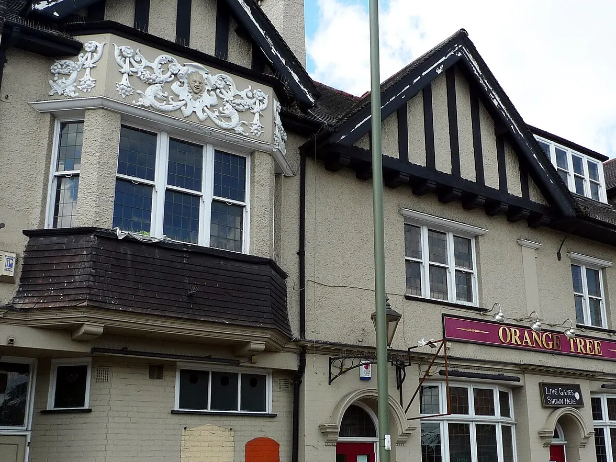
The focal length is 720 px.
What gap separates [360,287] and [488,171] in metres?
4.80

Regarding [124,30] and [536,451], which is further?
[536,451]

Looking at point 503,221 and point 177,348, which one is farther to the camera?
point 503,221

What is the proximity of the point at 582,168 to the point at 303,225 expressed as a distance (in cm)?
1094

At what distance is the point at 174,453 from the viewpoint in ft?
36.5

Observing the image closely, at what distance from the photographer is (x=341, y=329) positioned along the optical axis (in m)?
13.3

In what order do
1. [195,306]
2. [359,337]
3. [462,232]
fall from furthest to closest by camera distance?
[462,232] > [359,337] > [195,306]

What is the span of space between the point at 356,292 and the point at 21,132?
6.35 metres

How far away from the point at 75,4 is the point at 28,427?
21.2 ft

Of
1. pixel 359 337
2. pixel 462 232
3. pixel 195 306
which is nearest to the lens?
pixel 195 306

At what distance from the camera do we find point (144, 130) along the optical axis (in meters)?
11.8

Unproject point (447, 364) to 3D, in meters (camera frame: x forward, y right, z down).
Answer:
(13.56, 2.68, 2.57)

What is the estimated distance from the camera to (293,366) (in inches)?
492

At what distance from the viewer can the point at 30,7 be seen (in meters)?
11.3

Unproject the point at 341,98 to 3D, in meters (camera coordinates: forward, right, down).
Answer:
(17.41, 0.82, -3.15)

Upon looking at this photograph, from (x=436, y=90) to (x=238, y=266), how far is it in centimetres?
719

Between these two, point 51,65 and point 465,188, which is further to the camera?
point 465,188

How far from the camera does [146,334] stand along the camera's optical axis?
35.7ft

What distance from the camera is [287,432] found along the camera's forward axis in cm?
1239

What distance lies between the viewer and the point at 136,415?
11.0 m

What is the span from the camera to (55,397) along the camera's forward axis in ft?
36.8

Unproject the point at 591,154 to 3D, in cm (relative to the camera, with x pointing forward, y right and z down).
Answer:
(2082, 838, -227)

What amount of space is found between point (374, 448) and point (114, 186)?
6.83 metres
